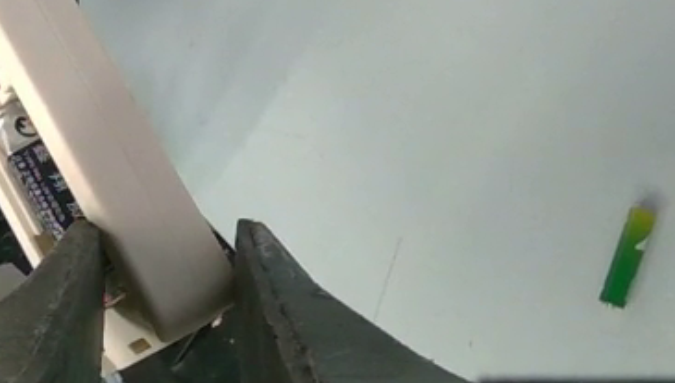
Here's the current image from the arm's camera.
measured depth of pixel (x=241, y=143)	512 mm.
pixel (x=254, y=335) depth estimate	110 mm.
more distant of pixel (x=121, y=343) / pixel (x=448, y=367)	Pixel (x=448, y=367).
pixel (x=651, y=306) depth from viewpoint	371 mm.
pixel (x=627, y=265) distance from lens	375 mm.
